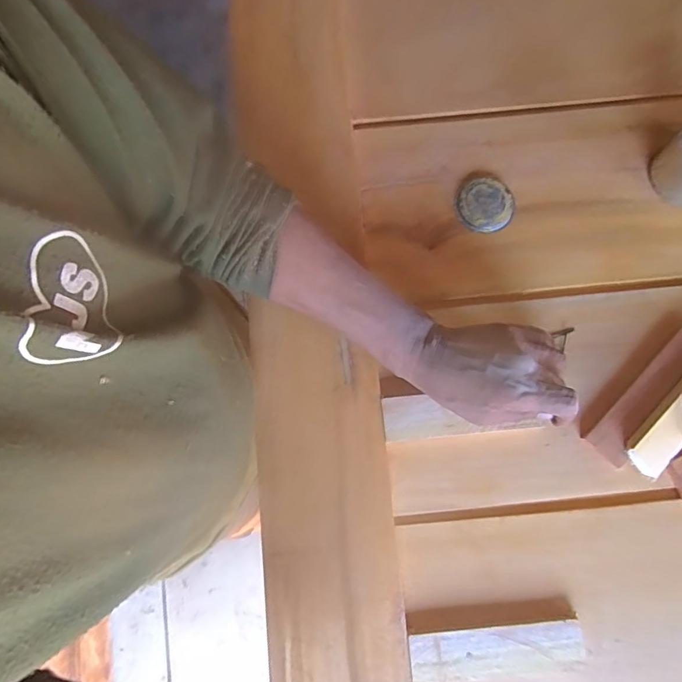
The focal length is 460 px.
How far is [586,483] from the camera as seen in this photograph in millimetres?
424

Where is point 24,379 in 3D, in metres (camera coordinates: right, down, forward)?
(-0.138, 0.017, 0.211)

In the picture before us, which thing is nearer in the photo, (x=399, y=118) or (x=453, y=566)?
(x=453, y=566)

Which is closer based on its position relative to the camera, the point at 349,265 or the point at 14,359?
the point at 14,359

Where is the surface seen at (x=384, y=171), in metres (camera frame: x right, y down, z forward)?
(0.049, -0.184, 0.513)

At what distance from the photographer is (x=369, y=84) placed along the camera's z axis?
20.71 inches

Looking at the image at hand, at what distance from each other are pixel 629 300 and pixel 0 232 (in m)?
0.511

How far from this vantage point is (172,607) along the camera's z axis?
4.164 feet

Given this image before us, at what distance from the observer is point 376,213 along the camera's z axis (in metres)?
0.504

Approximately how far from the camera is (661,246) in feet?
1.569

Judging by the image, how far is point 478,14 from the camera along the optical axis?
535 millimetres

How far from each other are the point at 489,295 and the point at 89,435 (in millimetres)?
384

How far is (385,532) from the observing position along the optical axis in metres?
0.428

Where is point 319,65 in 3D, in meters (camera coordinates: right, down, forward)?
(-0.022, -0.308, 0.537)

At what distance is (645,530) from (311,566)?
31.5 centimetres

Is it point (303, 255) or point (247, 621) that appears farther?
point (247, 621)

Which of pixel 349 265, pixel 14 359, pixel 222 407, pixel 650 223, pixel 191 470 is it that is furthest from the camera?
pixel 650 223

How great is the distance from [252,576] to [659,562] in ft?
3.667

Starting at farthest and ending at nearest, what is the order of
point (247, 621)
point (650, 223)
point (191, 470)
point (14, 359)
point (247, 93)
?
point (247, 621)
point (247, 93)
point (650, 223)
point (191, 470)
point (14, 359)

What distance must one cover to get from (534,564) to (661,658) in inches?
5.29

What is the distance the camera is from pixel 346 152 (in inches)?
20.41

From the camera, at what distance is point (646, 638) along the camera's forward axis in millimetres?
394

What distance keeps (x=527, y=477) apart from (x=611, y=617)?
0.142m
